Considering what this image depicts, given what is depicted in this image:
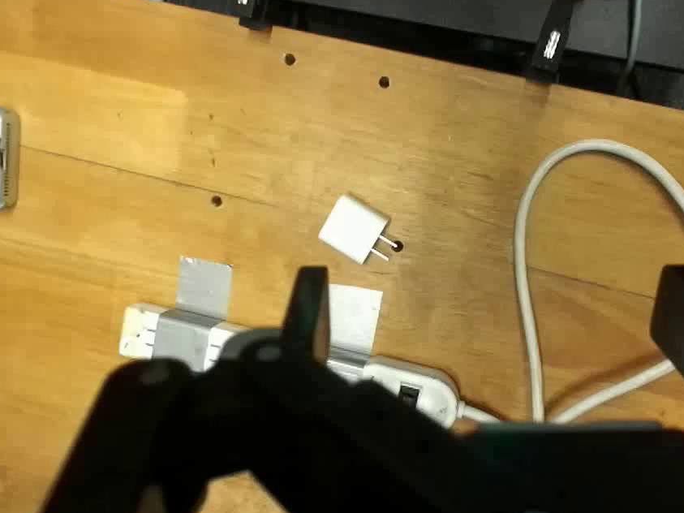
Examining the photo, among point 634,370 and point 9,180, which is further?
point 9,180

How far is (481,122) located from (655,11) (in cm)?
14.8

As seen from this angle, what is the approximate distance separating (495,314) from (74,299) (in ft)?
1.237

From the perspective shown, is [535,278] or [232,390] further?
[535,278]

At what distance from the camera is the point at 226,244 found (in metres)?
0.526

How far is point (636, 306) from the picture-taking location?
0.454 metres

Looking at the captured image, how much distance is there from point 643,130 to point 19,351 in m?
0.580

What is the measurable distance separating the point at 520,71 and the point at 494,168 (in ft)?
0.259

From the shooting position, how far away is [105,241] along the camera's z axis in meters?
0.552

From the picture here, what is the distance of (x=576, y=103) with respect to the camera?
447 millimetres

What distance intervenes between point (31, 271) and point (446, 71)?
1.350 feet

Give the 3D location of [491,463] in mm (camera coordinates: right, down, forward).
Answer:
(19, 27, 75)

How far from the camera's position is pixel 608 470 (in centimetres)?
8.2

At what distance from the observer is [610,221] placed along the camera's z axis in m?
0.452

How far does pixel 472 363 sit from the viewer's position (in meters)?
0.489

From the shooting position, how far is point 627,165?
44.4cm

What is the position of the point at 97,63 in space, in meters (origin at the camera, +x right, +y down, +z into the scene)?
(-0.207, -0.165, 0.533)

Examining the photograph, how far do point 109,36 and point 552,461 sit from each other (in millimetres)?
543

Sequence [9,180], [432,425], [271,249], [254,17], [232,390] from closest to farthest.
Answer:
[432,425] < [232,390] < [254,17] < [271,249] < [9,180]

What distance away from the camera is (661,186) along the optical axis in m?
0.439

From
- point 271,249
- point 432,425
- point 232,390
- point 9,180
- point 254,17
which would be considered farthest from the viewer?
point 9,180

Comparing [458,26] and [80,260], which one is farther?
[80,260]

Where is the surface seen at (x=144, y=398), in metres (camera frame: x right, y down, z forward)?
(-0.032, 0.024, 0.102)
